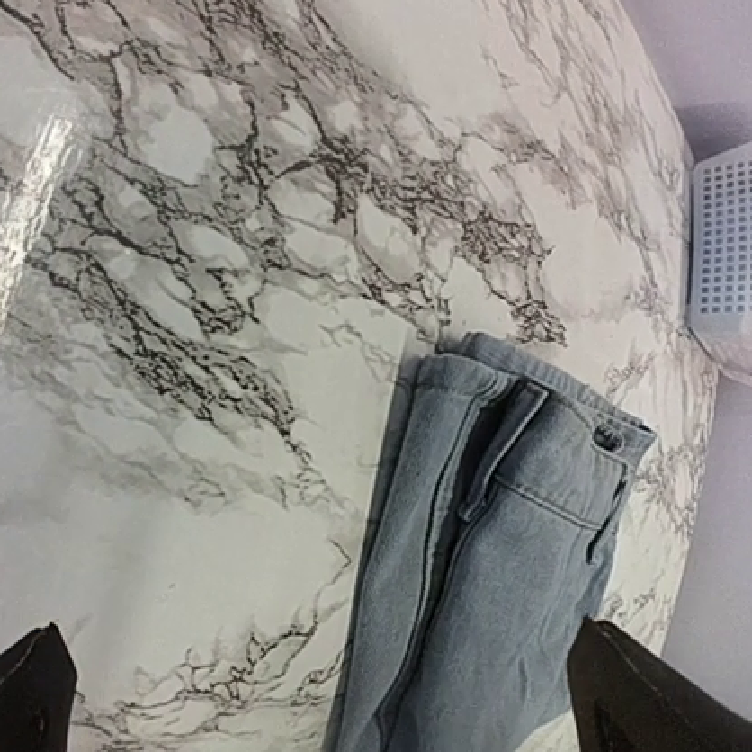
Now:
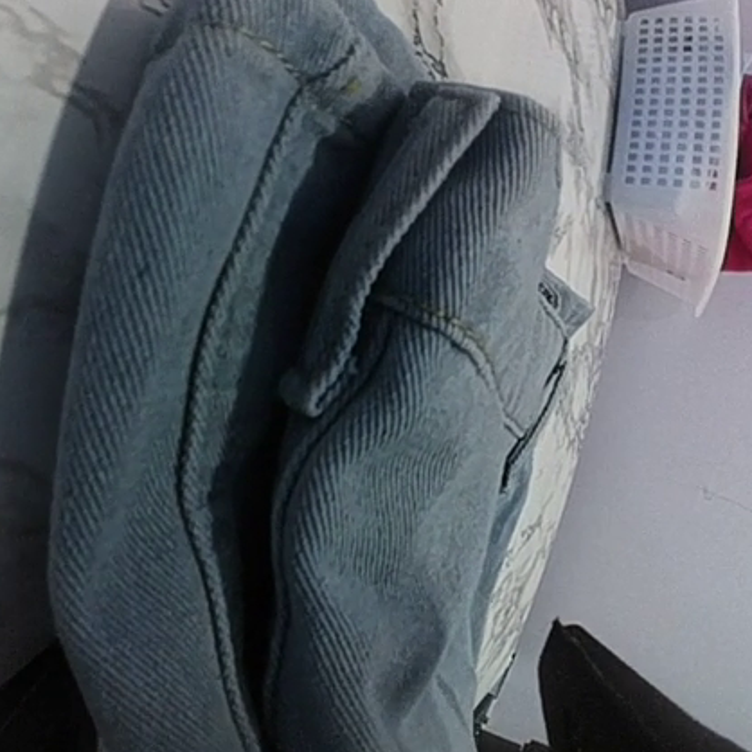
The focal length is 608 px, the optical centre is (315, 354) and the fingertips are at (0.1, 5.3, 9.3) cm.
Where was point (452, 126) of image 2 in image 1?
[527, 407]
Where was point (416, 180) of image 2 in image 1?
[511, 431]
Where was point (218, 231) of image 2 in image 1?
[442, 457]
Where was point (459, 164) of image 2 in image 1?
[527, 424]
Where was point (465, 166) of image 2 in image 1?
[530, 424]
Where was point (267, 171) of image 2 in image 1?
[461, 430]
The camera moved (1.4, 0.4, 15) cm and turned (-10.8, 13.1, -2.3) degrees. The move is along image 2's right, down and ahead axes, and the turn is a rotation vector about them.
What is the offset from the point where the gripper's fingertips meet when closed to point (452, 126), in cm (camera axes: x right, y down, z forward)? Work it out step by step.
Same point in image 1: (527, 407)
Lens distortion: too large to triangulate
Estimated depth: about 7.9 cm
Right of the camera: about 1.9 cm
Down from the camera: about -3.2 cm
Offset = (right, down, depth) - fingertips = (1.9, -3.2, 7.9) - (0.1, 5.3, 9.3) = (1.8, -8.5, -1.4) cm
Between the fingers? no
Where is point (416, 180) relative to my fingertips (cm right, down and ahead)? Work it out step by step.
Same point in image 1: (511, 431)
Lens distortion: too large to triangulate
Estimated depth: about 8.0 cm
Right of the camera = (x - centre x) * depth / focal length = (416 - 315) * 8.0 / 608 = 1.3 cm
Down from the camera = (y - centre y) * depth / focal length = (180 - 354) * 8.0 / 608 = -2.3 cm
Offset = (right, down, depth) - fingertips = (1.3, -2.3, 8.0) - (0.1, 5.3, 9.3) = (1.2, -7.6, -1.3) cm
Between the fingers? no
